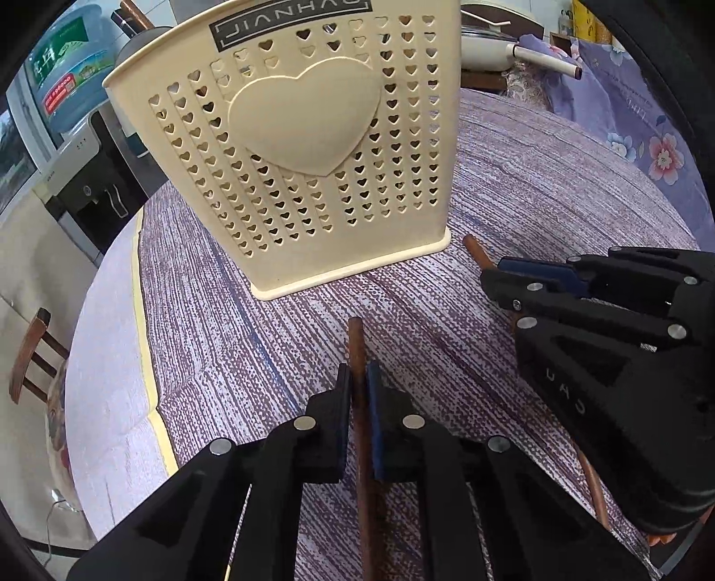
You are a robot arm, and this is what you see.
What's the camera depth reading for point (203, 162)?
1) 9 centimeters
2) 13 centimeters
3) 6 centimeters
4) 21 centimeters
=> 1
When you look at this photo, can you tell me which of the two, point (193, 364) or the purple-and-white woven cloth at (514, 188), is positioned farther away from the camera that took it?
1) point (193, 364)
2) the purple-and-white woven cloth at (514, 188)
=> 2
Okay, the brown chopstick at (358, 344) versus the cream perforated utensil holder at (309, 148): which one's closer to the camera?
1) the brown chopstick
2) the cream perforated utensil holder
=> 2
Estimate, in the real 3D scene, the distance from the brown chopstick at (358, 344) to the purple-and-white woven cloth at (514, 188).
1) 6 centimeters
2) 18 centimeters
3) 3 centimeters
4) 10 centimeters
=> 2
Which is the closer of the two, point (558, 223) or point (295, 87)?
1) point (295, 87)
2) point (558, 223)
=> 1
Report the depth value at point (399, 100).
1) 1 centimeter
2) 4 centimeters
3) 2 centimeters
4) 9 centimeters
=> 4
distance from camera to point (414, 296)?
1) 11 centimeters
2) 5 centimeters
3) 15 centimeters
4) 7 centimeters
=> 3
